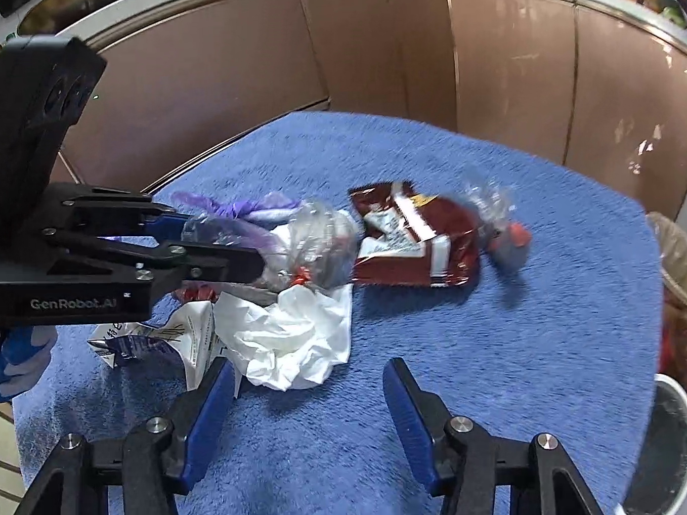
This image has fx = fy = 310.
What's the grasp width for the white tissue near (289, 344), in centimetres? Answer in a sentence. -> To fit around the white tissue near (289, 344), the fingers should spread 6.6 cm.
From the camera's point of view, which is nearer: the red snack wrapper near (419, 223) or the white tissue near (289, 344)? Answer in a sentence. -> Comparing how far the red snack wrapper near (419, 223) and the white tissue near (289, 344) are from the camera, the nearer is the white tissue.
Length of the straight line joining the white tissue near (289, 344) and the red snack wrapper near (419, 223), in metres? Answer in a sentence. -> The estimated distance from the red snack wrapper near (419, 223) to the white tissue near (289, 344) is 0.126 m.
